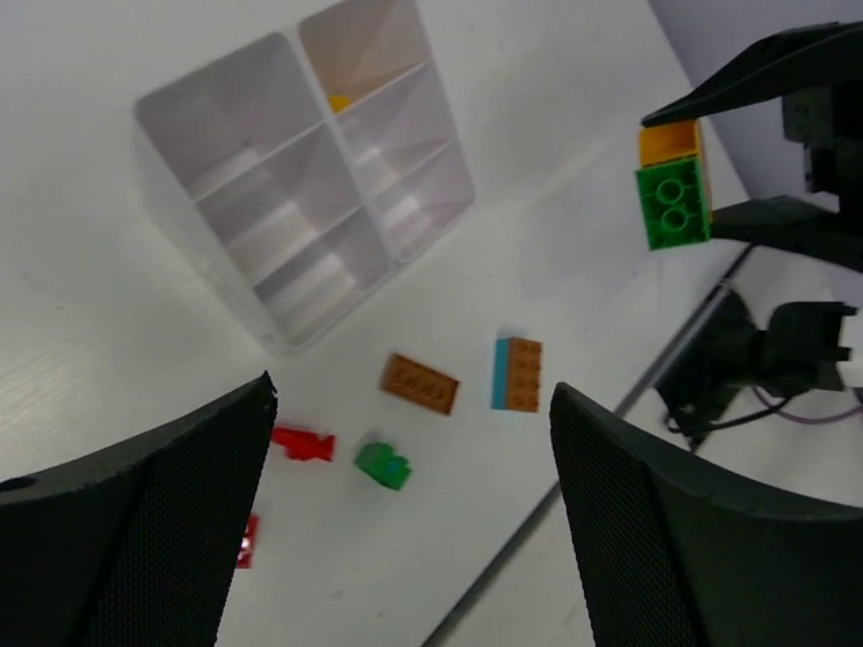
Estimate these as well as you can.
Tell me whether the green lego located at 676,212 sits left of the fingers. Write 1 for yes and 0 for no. 0
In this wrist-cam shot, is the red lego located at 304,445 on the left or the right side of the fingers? left
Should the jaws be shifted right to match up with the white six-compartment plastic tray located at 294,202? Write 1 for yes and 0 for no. 0
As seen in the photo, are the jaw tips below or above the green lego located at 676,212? below
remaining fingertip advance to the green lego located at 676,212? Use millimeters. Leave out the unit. 159
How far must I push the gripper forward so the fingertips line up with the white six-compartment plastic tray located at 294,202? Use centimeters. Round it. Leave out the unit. 25
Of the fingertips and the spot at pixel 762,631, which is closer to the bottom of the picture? the spot at pixel 762,631
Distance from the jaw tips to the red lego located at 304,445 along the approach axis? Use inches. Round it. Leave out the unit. 4
